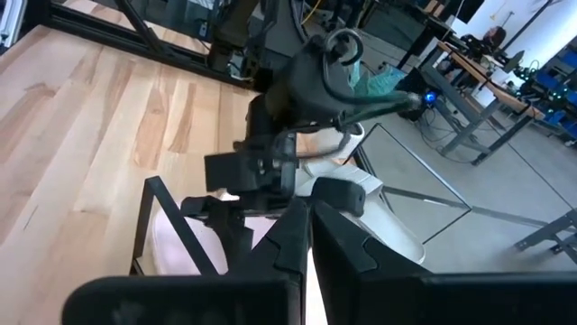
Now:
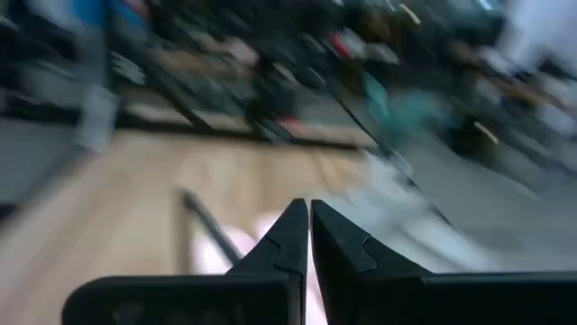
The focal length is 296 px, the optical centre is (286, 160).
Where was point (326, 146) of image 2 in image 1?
hidden
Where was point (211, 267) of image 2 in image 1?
[157, 225]
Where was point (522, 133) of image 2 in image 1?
[451, 99]
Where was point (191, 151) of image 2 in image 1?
[134, 72]
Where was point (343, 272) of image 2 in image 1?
on the gripper
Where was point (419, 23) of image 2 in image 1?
out of view
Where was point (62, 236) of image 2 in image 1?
out of view
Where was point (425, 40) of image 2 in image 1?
out of view
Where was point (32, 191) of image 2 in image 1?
out of view
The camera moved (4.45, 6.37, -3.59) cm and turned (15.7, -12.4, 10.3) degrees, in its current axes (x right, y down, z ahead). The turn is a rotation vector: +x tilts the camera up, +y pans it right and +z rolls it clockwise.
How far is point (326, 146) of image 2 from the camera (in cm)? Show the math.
In image 1: hidden, so can't triangulate
Depth ~ 86.6 cm
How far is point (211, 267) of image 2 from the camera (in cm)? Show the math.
In image 1: (157, 225)
Lens distortion: small
With the camera's turn undone = (157, 225) rotated by (-15.7, 12.4, -10.3) degrees = (239, 328)
Parallax in y = 328 - 267 = 61 px
Pixels from centre = 328 - 160 = 168 px
Depth = (focal length * move down - pixels from centre * move ahead) / parallax = (296 * 6.37 - 168 * (-3.59)) / 61 = (1885.52 - (-603.12)) / 61 = 2488.64 / 61 = 40.8 cm
